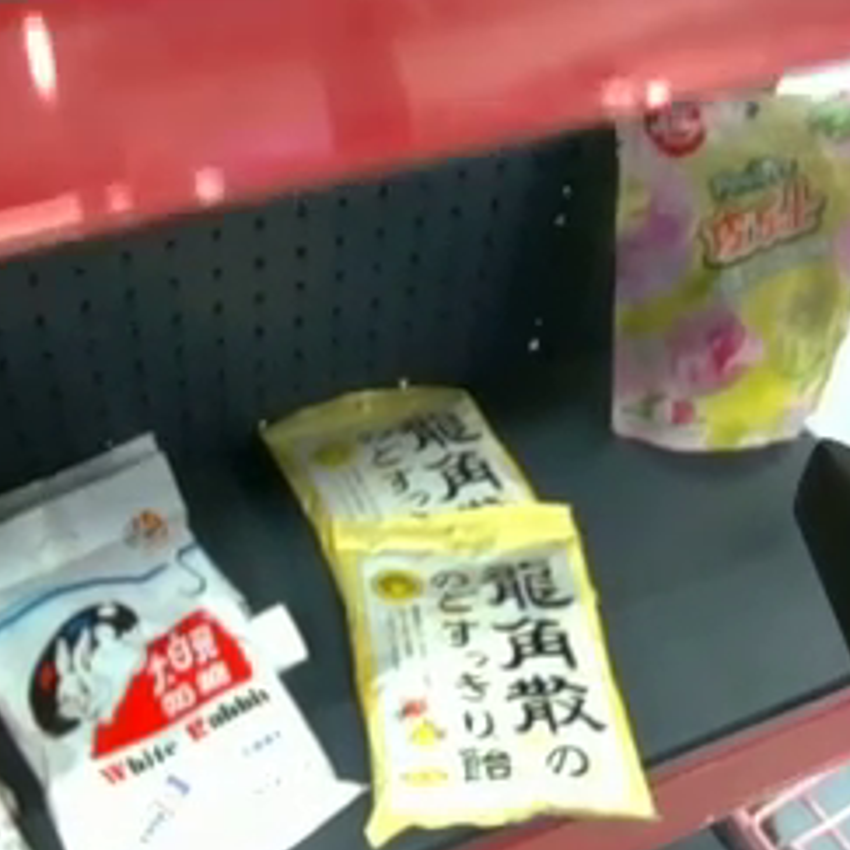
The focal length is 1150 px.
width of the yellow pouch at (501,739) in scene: 12.5 cm
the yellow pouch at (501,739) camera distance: 53.5 cm
